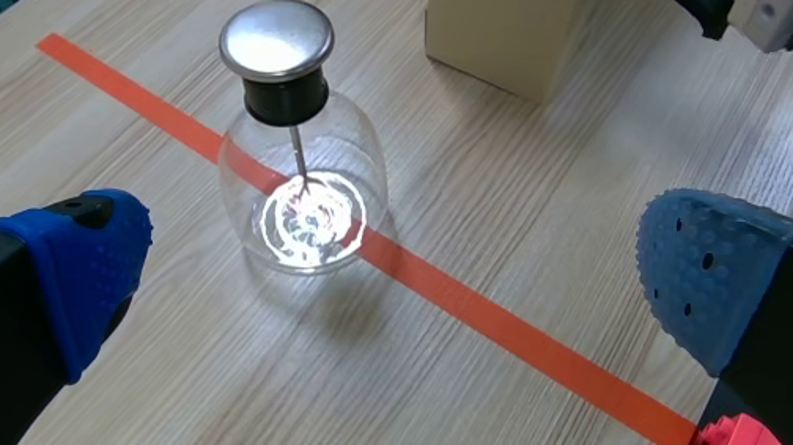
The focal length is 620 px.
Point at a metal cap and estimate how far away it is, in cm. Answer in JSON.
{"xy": [276, 40], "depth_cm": 26.2}
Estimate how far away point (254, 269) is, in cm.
37.7
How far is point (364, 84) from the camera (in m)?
0.45
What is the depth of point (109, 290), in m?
0.10
